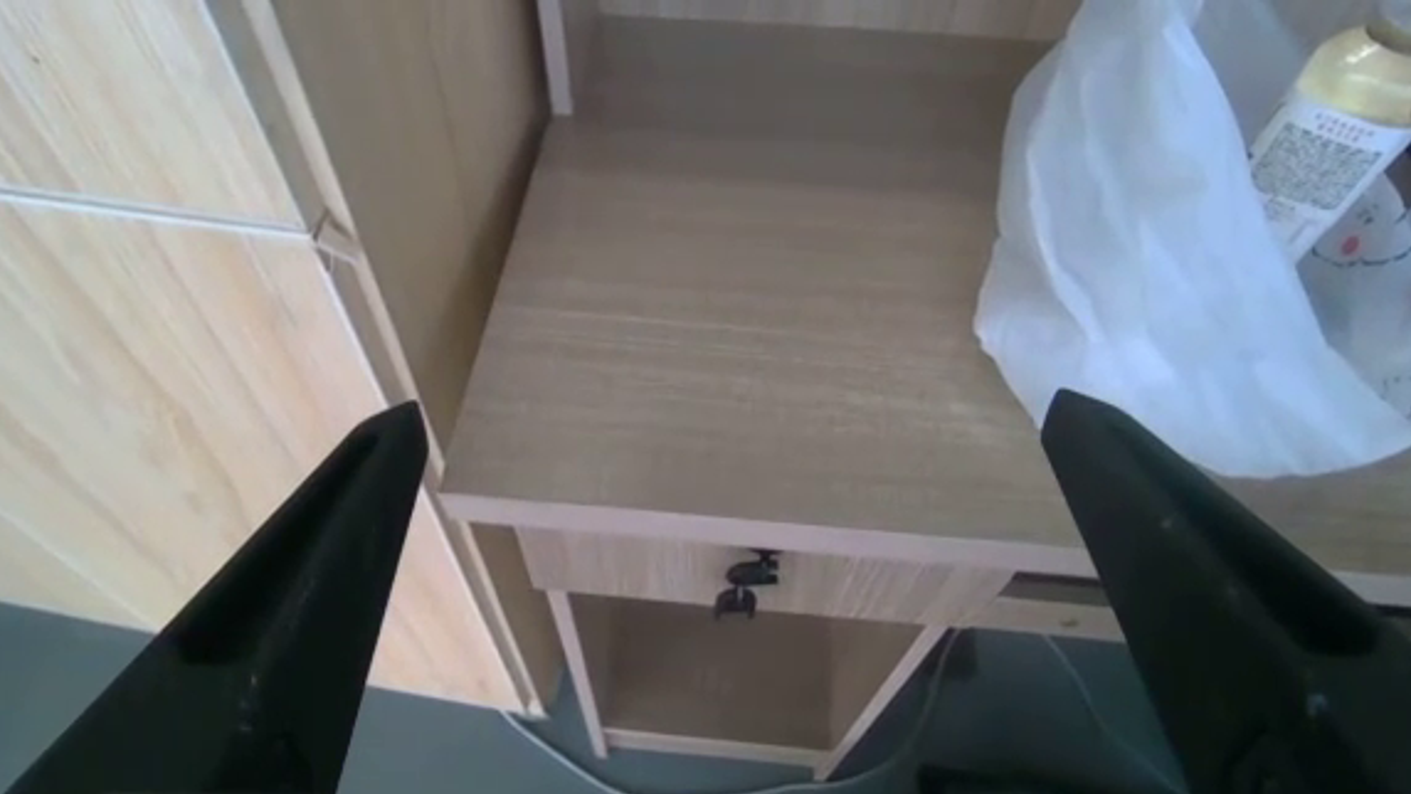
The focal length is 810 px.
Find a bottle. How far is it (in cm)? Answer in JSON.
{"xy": [1360, 102], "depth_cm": 40.1}
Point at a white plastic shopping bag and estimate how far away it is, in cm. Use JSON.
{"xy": [1145, 311], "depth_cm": 39.4}
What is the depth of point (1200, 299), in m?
0.383
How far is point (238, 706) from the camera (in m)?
0.078
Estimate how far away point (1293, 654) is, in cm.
8.1
